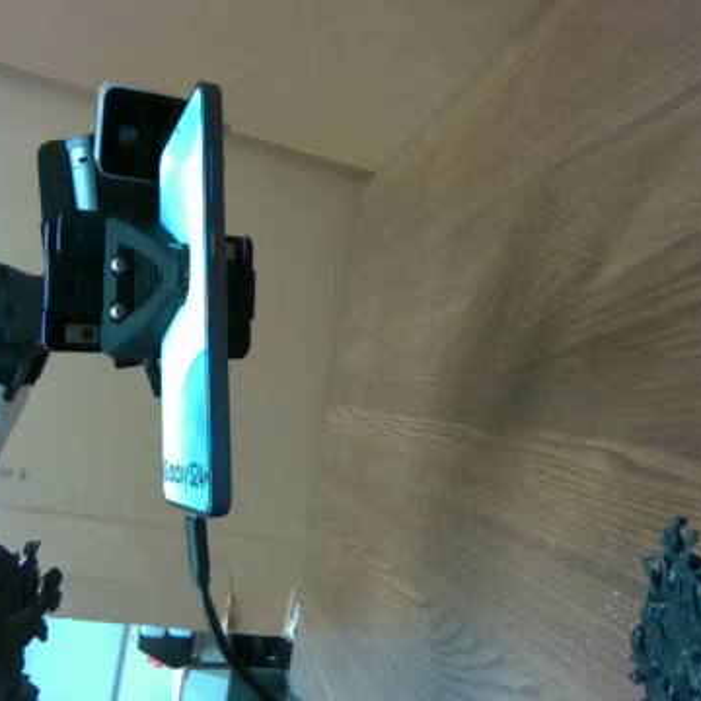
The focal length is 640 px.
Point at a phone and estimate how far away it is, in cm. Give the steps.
Pixel: (189, 164)
Edges: (189, 98), (197, 513)
Size in pixels = sqrt((197 - 189)^2 + (513 - 98)^2) = 415 px
True size: about 15.1 cm
Distance from the camera = focal length * true size / size in pixels = 640 * 15.1 / 415 = 23.3 cm
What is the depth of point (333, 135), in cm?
91.2
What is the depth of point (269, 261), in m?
1.044
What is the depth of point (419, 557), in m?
0.611
